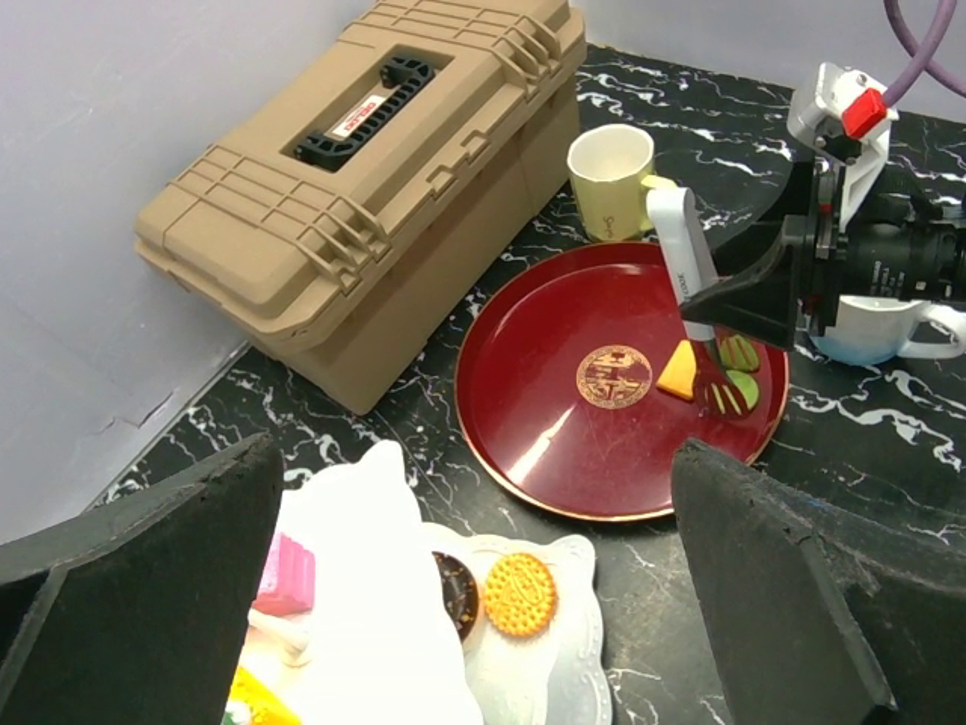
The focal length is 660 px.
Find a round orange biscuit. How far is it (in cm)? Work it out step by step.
Location: (521, 595)
Edge pixels: (519, 553), (519, 636)
Size in pixels = 636 − 553 = 83 px
Physical size ≈ 4.7 cm
Depth = focal length × physical size / size in pixels = 660 × 4.7 / 83 = 37.4 cm
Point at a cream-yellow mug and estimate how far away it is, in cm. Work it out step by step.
Location: (615, 150)
Edge pixels: (600, 128), (641, 235)
Size in pixels = √((641 − 600)² + (235 − 128)²) = 115 px
Physical size ≈ 11.4 cm
Depth = focal length × physical size / size in pixels = 660 × 11.4 / 115 = 65.4 cm
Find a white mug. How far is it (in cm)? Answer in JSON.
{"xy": [871, 333], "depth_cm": 52.6}
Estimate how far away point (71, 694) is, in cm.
7.4
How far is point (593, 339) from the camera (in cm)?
64.9
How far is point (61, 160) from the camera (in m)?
0.58
